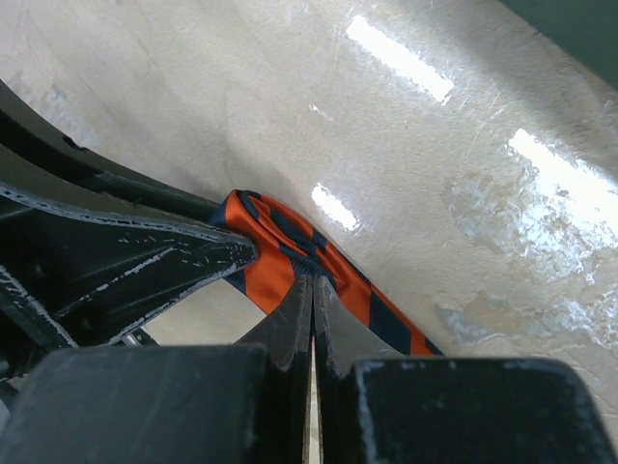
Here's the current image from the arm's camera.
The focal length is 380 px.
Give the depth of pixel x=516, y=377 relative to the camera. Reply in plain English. From where the picture was taken, pixel x=516, y=377 is about 1.3 inches away.
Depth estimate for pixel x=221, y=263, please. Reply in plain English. Measured from the camera, pixel x=221, y=263 is 6.5 inches away.
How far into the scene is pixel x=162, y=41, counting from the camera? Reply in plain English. Measured from the camera, pixel x=162, y=41 is 8.4 inches away.
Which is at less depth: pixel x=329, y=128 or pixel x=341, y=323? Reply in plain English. Out of pixel x=329, y=128 and pixel x=341, y=323, closest to the camera is pixel x=341, y=323.
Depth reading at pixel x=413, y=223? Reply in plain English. The depth of pixel x=413, y=223 is 6.7 inches.
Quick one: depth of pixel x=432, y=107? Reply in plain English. Along the camera's viewing axis, pixel x=432, y=107 is 6.4 inches out.
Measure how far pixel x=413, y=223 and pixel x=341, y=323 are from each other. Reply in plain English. Measured point to point, pixel x=413, y=223 and pixel x=341, y=323 are 3.4 inches apart.
